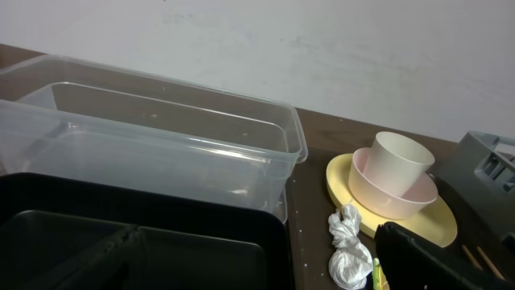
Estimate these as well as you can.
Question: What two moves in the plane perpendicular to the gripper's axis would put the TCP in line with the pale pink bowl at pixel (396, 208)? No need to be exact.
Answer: 176 millimetres to the right; 148 millimetres down.

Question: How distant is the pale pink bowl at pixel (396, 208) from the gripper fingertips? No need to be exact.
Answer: 302 millimetres.

